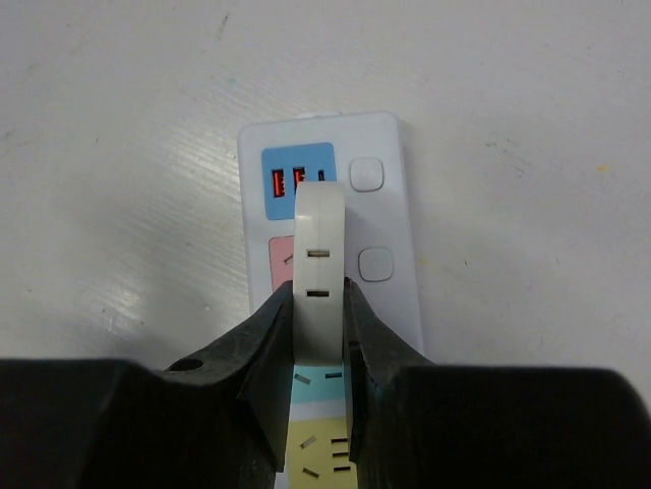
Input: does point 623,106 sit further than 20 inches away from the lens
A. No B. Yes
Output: A
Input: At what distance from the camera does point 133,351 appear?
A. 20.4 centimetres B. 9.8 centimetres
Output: A
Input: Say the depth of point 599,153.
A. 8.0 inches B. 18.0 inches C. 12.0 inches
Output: A
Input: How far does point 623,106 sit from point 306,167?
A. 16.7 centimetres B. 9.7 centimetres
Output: A
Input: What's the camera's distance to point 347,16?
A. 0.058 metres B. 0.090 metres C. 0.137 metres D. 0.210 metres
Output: D
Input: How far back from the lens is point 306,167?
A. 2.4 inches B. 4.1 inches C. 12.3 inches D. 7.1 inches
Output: D
